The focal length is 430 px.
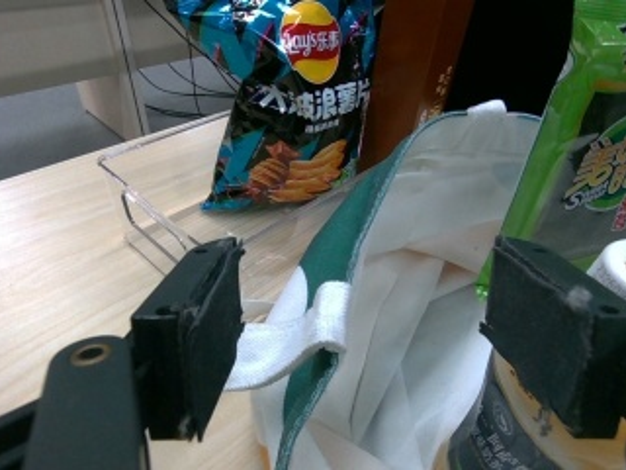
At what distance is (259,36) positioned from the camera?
292mm

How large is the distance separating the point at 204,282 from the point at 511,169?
0.253m

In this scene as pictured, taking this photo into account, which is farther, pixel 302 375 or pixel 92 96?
pixel 92 96

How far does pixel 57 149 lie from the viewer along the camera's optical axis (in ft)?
5.723

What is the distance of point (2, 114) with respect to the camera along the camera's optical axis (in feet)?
6.402

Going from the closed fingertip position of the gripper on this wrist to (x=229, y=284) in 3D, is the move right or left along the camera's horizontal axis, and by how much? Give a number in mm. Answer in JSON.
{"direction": "left", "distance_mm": 32}

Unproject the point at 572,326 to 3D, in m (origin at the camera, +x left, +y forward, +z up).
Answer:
(-0.044, 0.070, -0.015)

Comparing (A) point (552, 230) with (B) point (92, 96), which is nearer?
(A) point (552, 230)

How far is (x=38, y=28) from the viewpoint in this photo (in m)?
1.313

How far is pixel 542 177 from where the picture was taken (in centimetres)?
20.5

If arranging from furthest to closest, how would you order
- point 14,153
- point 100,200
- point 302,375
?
point 14,153 > point 100,200 > point 302,375

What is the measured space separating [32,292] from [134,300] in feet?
0.250

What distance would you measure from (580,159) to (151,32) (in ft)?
5.456

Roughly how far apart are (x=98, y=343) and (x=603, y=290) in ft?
0.278

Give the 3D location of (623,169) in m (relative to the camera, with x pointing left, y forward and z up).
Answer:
(-0.154, 0.202, 0.032)

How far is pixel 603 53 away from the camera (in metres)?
0.167

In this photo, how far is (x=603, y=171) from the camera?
0.665 feet

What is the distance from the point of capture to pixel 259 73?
0.311 m

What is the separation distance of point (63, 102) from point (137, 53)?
2.547 feet

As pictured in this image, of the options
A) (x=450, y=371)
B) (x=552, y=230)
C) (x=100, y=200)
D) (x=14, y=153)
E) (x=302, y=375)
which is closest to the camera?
(x=302, y=375)

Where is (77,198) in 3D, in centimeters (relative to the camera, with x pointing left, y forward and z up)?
(22.6, 41.6, 3.5)

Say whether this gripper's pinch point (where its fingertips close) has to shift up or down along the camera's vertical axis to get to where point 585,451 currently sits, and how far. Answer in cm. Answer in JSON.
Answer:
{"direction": "down", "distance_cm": 5.0}

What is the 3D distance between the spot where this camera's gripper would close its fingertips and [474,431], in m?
0.116

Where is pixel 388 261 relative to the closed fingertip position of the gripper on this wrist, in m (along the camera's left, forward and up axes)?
(-0.046, 0.225, -0.013)

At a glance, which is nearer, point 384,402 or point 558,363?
point 558,363

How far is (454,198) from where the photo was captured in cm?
27.8
